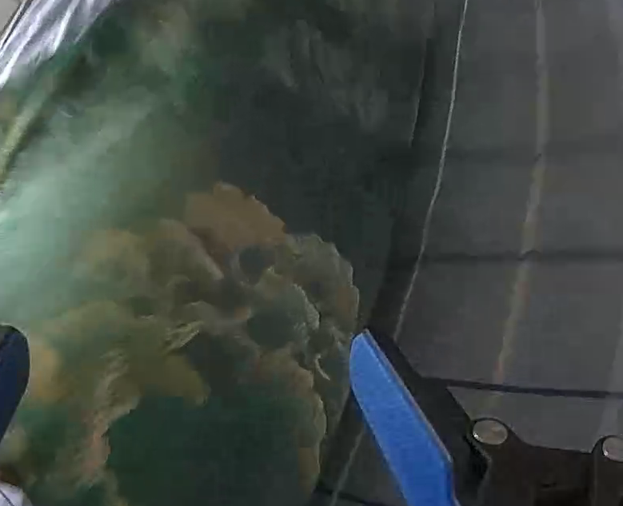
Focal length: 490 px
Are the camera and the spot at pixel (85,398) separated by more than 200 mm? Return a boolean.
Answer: False
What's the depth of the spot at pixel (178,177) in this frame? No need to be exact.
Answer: 15 cm.
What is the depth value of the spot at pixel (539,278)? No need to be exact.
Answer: 16 cm.
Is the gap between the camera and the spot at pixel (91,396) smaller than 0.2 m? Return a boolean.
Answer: True
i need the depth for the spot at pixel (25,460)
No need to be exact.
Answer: 13 cm.
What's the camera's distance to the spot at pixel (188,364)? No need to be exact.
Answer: 14 cm.
